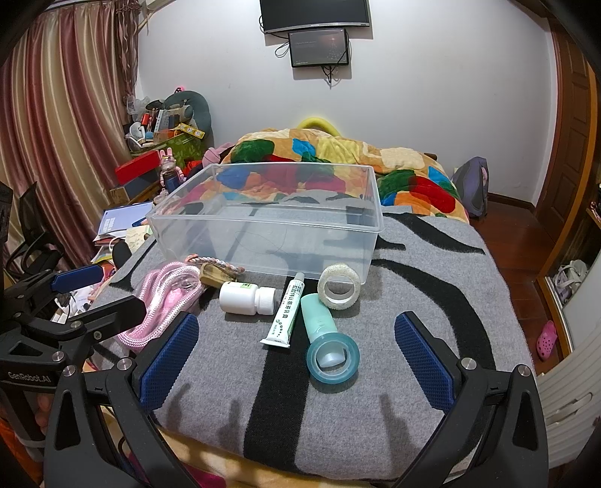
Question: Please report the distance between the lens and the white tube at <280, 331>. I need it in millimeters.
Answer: 183mm

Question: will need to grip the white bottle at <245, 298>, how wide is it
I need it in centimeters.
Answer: 2.8cm

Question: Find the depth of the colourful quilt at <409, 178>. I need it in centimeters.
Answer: 65.7cm

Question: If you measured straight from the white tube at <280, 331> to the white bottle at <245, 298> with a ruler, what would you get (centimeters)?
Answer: 4.2cm

